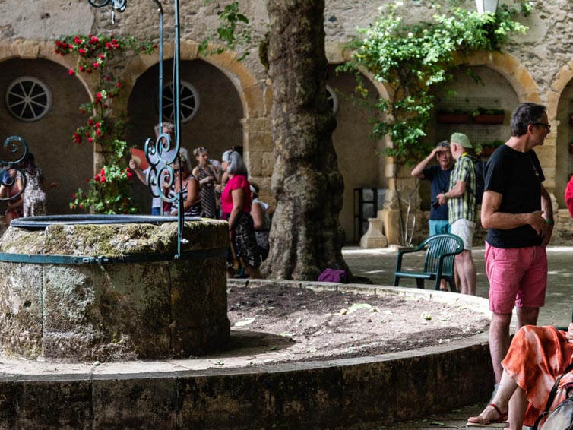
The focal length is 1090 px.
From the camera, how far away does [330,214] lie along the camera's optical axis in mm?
10913

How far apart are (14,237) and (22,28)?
10.3 meters

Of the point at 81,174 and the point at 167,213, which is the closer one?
the point at 167,213

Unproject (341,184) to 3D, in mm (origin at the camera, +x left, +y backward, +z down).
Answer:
(-569, -11182, -310)

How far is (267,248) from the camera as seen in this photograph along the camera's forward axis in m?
11.7

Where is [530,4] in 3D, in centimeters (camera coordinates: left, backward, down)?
(-404, -1783, -348)

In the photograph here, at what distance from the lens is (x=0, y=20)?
16.1 m

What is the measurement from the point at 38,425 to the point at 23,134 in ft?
43.4

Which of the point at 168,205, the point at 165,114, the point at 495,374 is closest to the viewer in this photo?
the point at 495,374

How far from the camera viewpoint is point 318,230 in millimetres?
10808

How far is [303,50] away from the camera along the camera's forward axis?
1092cm

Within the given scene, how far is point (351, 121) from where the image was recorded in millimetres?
18547

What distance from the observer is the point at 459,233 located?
31.0 feet

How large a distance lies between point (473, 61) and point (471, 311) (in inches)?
430

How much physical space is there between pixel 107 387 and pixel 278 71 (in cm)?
652

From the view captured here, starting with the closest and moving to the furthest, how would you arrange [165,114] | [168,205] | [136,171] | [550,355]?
[550,355] < [168,205] < [136,171] < [165,114]

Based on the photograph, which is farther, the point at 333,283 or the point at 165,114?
the point at 165,114

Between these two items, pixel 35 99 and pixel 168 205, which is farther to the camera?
pixel 35 99

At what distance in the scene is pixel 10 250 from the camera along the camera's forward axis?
6.35 meters

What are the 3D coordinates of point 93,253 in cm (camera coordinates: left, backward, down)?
(108, -613, 22)

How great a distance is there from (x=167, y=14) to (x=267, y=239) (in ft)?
19.3

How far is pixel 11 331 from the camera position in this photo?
6.39 meters

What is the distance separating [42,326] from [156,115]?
12369mm
